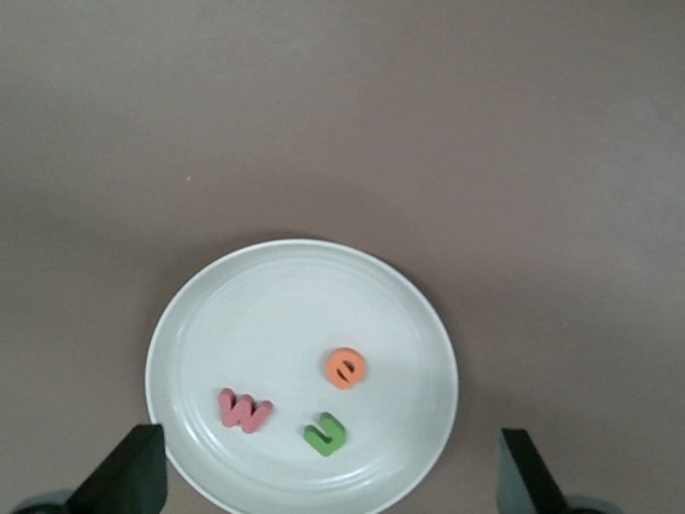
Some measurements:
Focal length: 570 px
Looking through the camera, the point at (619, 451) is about 0.390 m away.
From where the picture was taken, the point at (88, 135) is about 0.365 m away.
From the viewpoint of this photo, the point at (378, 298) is 0.366 m away.
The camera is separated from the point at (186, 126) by 0.360 m.
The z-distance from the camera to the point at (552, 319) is 0.373 m.
